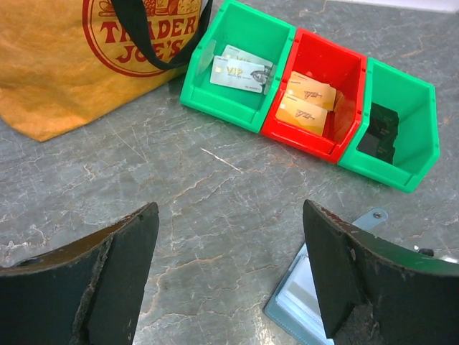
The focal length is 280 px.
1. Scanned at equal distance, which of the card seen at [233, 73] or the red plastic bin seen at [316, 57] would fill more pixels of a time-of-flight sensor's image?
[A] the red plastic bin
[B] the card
[A]
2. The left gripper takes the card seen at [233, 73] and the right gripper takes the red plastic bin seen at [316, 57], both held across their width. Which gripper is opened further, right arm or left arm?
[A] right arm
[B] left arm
[A]
